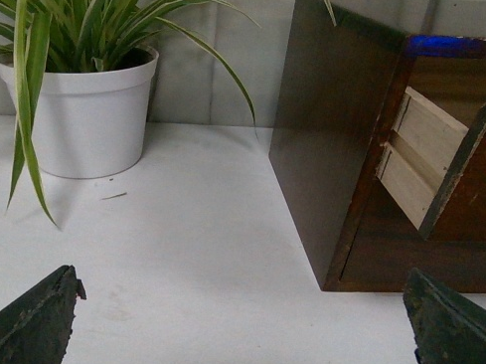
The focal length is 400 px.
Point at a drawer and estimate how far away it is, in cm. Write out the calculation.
Pixel: (449, 174)
Edge pixels: (447, 240), (449, 114)
Span in the image = sqrt((449 - 447)^2 + (240 - 114)^2) = 126 px
Actual span ≈ 6.7 cm
Distance from the camera = focal length * actual span / span in the image = 400 * 6.7 / 126 = 21.3 cm
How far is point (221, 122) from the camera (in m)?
0.61
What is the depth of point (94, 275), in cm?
33.9
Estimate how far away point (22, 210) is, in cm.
40.9
